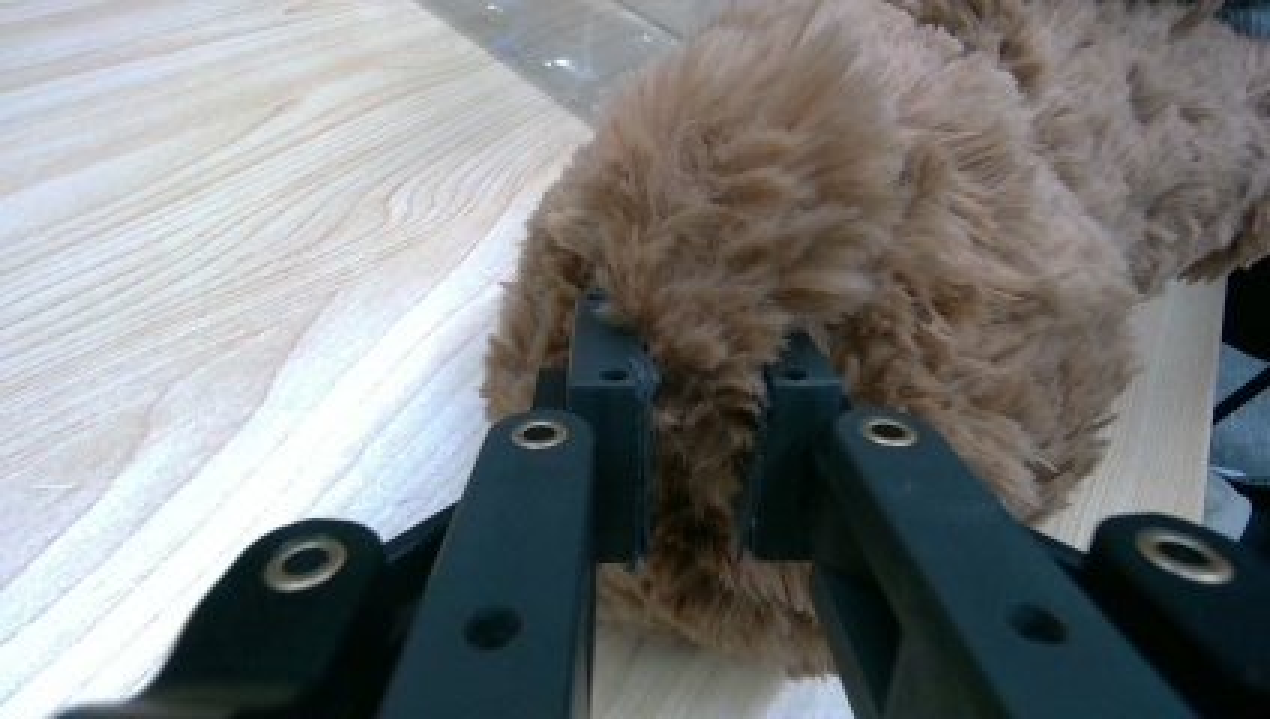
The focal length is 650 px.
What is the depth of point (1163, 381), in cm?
25.3
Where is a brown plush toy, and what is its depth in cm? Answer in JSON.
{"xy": [915, 178], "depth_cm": 9.9}
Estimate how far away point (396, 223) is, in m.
0.23
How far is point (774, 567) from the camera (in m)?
0.10
